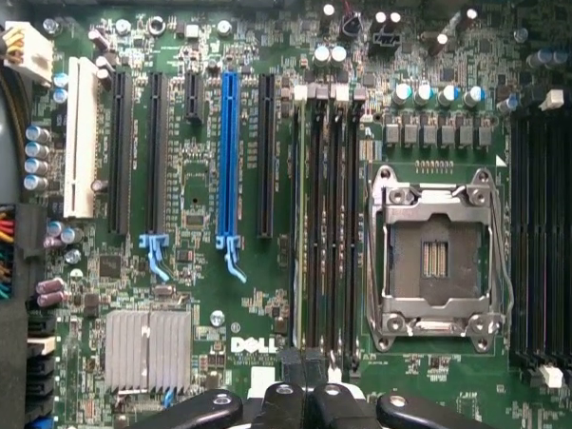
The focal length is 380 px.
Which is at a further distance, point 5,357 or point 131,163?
point 131,163

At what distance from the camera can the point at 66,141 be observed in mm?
213

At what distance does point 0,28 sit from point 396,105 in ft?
0.726

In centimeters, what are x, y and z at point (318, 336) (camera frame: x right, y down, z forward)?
(1.8, 6.8, 20.7)

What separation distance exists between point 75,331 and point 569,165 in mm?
297

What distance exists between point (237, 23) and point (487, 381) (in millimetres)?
251

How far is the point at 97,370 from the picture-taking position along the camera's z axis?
20.9 centimetres

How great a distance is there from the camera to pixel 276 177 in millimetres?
214

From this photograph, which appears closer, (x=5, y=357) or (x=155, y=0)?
(x=5, y=357)

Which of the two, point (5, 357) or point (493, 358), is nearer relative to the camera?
point (5, 357)

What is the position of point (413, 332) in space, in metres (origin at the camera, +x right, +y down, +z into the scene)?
(0.071, 0.065, 0.206)

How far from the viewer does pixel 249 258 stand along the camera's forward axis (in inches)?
8.34

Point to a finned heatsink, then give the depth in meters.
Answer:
(149, 351), 0.201 meters

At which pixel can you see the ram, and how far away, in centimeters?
[298,232], 20.7 centimeters

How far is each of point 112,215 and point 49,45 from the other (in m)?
0.106

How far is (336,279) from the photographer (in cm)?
21.0

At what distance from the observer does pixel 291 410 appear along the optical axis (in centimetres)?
8.8

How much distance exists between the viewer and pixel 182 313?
206 millimetres

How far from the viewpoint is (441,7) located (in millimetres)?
206
